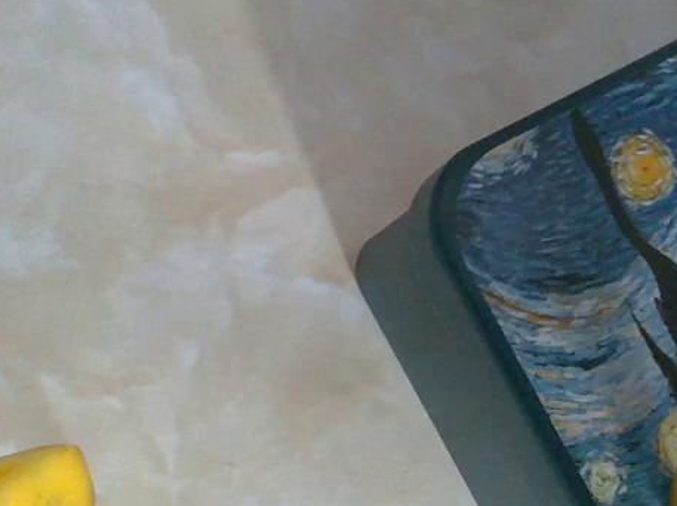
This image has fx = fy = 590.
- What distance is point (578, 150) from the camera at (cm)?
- 9.7 cm
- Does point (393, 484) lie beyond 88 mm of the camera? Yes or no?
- Yes
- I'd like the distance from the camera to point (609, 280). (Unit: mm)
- 94 mm
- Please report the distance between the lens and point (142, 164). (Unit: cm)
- 15.8 cm
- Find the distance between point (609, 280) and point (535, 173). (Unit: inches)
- 0.9 in
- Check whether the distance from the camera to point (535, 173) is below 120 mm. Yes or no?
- Yes
